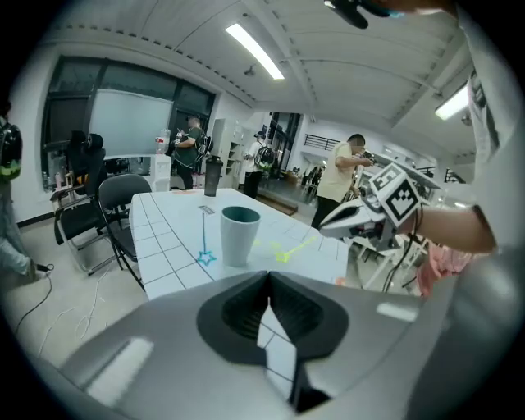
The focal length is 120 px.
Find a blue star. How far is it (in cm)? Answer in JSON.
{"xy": [203, 257], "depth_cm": 25.7}
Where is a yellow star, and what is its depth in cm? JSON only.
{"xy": [283, 257], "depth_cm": 33.0}
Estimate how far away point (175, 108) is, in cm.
188.5
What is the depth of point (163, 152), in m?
1.76
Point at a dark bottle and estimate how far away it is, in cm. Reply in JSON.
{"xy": [212, 176], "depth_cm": 59.1}
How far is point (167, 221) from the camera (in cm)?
33.2
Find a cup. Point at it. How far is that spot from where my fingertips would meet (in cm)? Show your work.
Where the fingertips would meet: pixel (274, 266), depth ~ 11.0 cm
Cup: pixel (239, 235), depth ~ 21.8 cm
Ahead = object depth - fingertip depth = 21.8 - 11.0 = 10.8 cm
Right of the fingertips ~ -5.6 cm
Down from the fingertips ~ -0.7 cm
Straight-line distance = sqrt(ahead**2 + right**2 + down**2) = sqrt(10.8**2 + (-5.6)**2 + (-0.7)**2) = 12.2 cm
